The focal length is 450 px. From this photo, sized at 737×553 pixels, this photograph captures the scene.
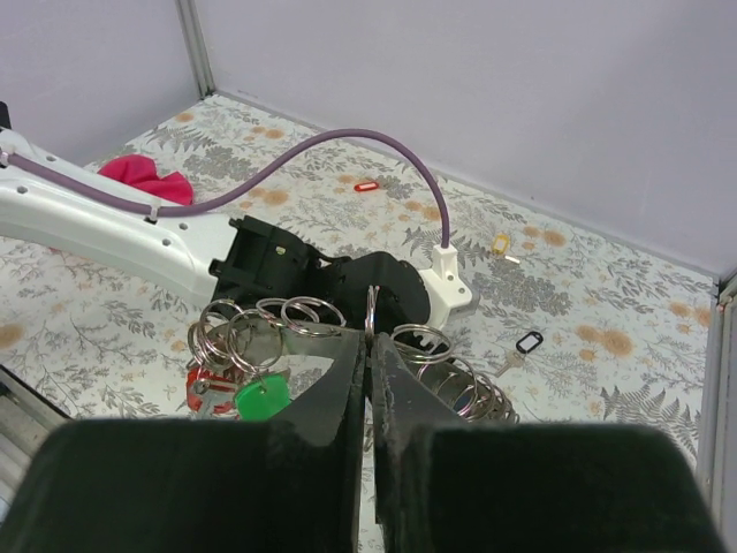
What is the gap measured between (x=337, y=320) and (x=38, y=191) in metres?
0.22

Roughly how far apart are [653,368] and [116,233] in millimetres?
673

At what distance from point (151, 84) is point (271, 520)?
1.18 metres

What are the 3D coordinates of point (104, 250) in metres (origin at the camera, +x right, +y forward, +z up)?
(-0.194, 0.323, 0.022)

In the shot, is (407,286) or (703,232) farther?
(703,232)

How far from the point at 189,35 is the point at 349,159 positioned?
491 mm

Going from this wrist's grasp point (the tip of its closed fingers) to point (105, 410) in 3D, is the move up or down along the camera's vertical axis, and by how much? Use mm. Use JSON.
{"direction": "down", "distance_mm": 140}

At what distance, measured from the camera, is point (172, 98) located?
1059 millimetres

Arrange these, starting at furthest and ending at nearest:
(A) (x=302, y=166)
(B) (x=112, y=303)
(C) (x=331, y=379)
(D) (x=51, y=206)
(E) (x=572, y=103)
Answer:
(A) (x=302, y=166)
(E) (x=572, y=103)
(B) (x=112, y=303)
(D) (x=51, y=206)
(C) (x=331, y=379)

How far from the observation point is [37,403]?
1.805 ft

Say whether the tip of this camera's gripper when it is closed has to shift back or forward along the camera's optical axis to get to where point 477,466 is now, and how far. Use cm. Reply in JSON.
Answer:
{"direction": "back", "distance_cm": 11.7}

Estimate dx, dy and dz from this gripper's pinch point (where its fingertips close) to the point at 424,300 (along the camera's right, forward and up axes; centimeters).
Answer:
(4.3, 21.9, 0.4)

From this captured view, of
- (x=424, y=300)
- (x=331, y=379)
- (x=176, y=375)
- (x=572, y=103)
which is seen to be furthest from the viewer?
(x=572, y=103)

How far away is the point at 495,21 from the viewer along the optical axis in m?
0.70

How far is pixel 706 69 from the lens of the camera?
60.5 cm

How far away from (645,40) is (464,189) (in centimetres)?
36.2

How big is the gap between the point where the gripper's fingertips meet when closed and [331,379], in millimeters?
51

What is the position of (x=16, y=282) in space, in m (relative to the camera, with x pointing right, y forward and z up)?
(-0.537, 0.672, -0.002)

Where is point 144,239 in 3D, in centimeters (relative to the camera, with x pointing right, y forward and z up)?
(-16.1, 31.7, 3.0)

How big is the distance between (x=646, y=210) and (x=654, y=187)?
45mm

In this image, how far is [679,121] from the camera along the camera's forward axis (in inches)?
25.94

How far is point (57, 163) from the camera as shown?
1.026 feet

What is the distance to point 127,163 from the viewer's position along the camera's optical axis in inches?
29.72

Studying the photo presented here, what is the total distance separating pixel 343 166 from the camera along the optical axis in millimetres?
907

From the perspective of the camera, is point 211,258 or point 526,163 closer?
point 211,258

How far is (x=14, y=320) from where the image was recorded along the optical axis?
0.63 m
